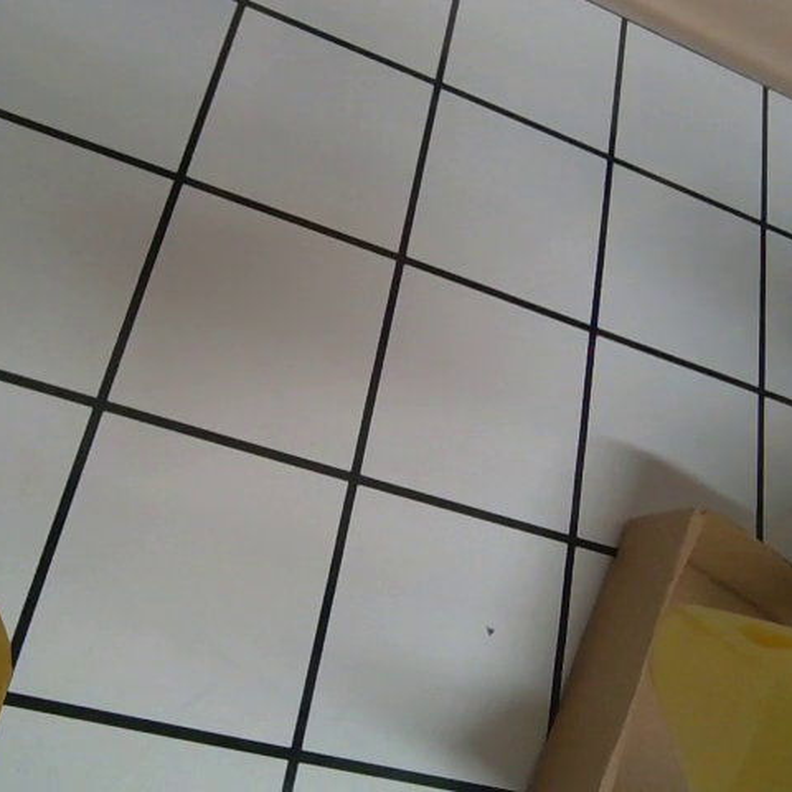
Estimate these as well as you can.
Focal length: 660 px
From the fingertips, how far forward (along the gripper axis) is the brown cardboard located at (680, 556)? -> roughly 0.122 meters
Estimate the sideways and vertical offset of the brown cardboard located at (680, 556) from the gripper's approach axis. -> right by 0.132 meters, down by 0.087 meters
